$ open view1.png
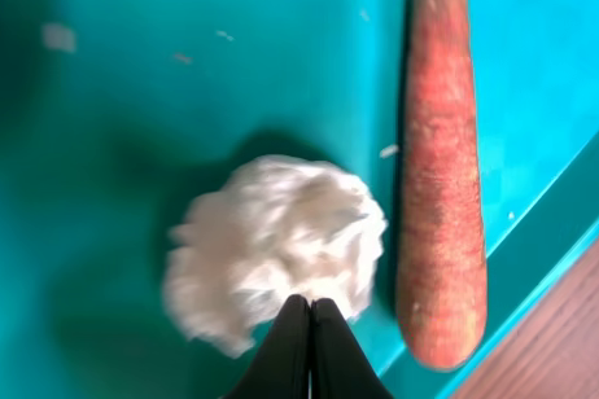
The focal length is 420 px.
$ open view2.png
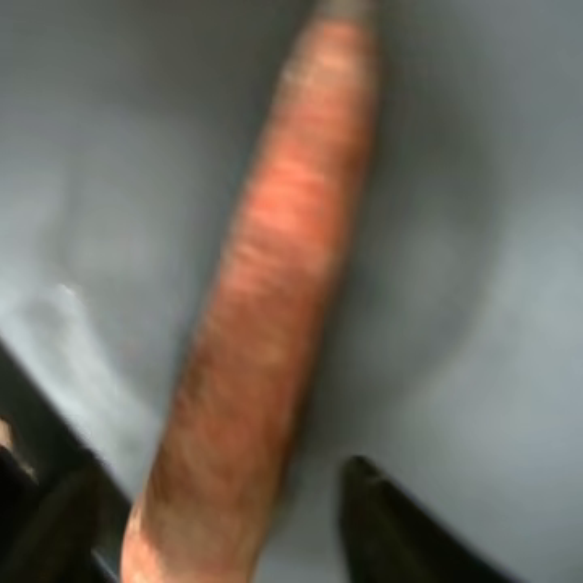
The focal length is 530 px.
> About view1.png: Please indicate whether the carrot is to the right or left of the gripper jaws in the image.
right
